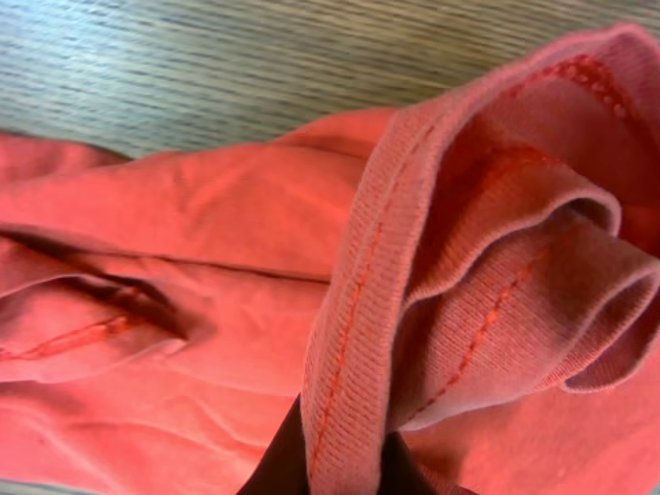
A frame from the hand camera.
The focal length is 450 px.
Taking depth into account, what's the distance between the surface at <323, 85> and the surface at <165, 337>?
3.7 in

What is the distance between the camera and the surface at <179, 95>?
5.6 in

From the camera, how far is the surface at <395, 28>?
5.1 in

What's the camera's distance to the surface at <323, 85>?
5.4 in

Is the surface at <475, 40> in front of the surface at <237, 329>, as seen from the camera?
Yes

Please compute the straight-line distance between the surface at <475, 40> and the surface at <395, 28>.
0.9 in

